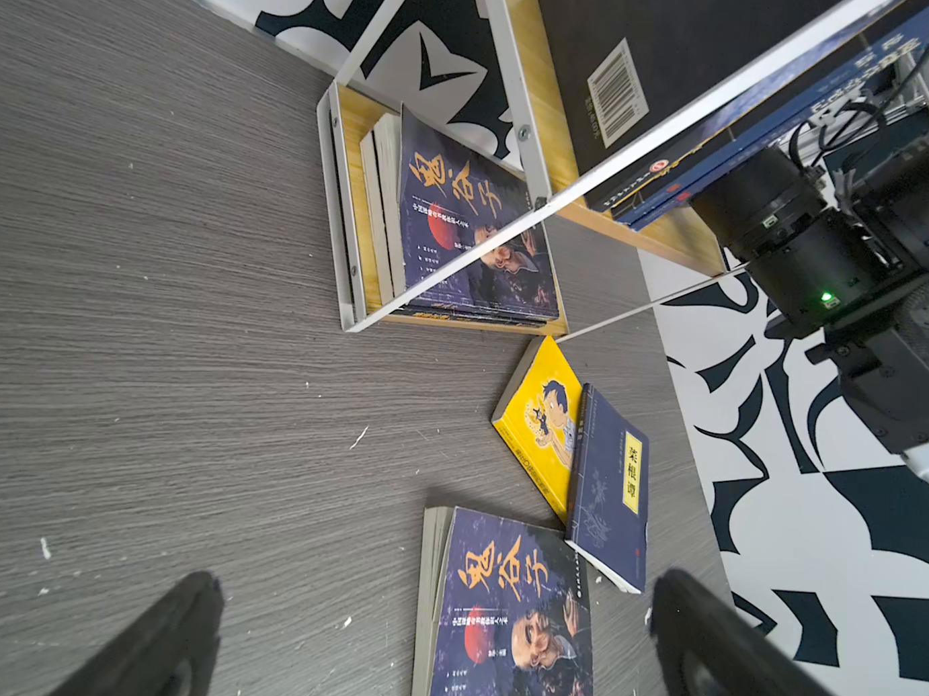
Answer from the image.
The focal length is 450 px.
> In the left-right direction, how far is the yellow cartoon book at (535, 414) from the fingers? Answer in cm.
11.5cm right
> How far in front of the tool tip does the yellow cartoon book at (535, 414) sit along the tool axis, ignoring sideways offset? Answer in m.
around 0.341m
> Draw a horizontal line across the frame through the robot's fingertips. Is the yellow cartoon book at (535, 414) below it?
no
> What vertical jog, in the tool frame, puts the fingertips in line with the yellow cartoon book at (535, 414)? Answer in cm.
19.6cm down
